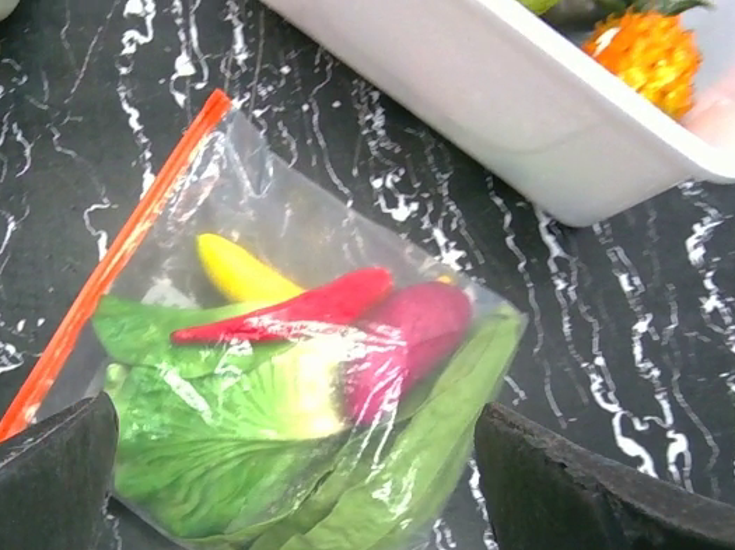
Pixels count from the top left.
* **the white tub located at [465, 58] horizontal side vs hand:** right
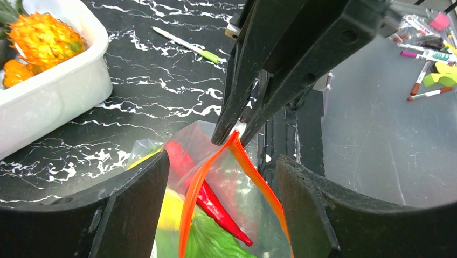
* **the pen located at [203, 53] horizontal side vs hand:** left
